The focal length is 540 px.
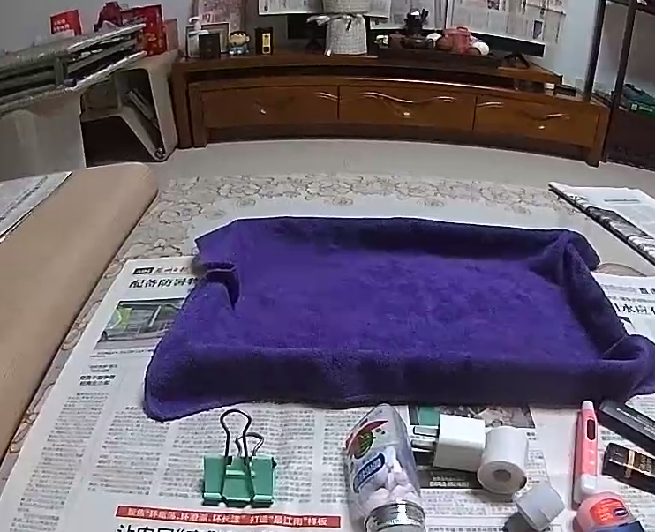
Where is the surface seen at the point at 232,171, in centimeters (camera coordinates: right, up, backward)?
(-34.8, 36.5, -200.7)

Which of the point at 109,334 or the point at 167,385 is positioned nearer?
the point at 167,385

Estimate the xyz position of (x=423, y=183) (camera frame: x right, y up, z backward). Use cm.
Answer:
(12.6, 11.4, -72.3)

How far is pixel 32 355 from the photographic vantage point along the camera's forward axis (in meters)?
0.385

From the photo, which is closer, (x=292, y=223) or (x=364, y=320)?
(x=364, y=320)

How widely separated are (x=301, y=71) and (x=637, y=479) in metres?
2.148

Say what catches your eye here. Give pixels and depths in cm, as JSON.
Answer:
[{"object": "blue-and-red tin", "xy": [607, 525], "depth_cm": 24.9}, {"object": "white tape roll", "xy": [504, 459], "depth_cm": 28.4}, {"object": "wooden cabinet", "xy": [394, 106], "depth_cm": 220.7}]

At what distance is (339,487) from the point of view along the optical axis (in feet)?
0.980

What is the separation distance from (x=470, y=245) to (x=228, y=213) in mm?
283

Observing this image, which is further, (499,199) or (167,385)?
(499,199)

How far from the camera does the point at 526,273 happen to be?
20.13 inches

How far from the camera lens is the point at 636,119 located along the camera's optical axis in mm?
2220

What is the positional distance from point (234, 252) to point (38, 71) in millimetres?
1119

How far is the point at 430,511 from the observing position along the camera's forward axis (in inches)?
11.13

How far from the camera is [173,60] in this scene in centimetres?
216.3

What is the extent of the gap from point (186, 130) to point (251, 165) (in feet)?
1.412

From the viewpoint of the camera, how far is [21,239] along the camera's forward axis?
514mm

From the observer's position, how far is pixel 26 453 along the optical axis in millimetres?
321
